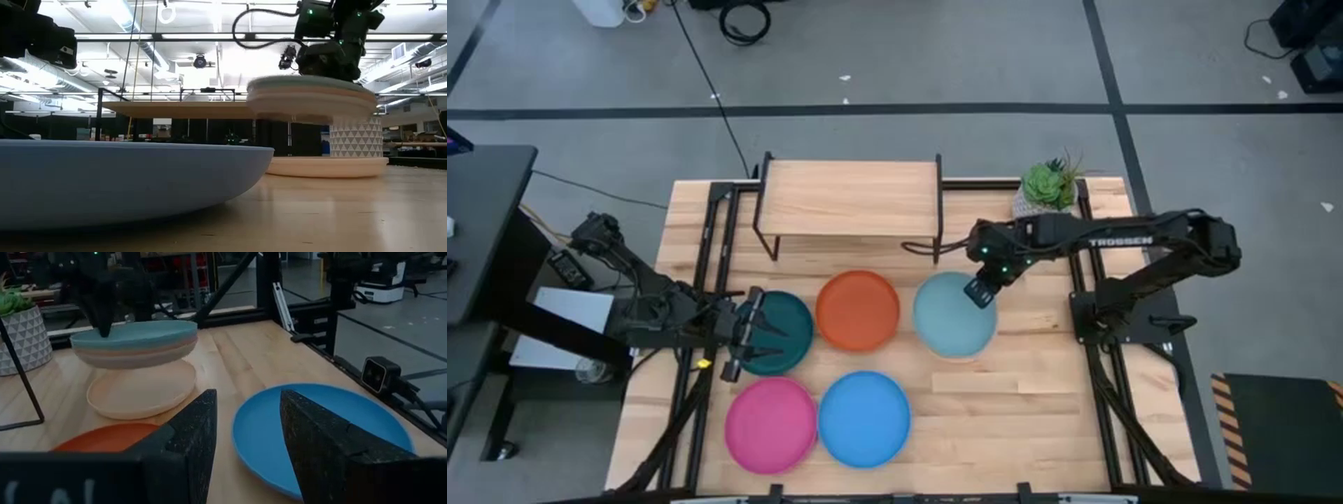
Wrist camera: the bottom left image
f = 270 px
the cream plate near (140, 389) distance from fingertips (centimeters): 40.9
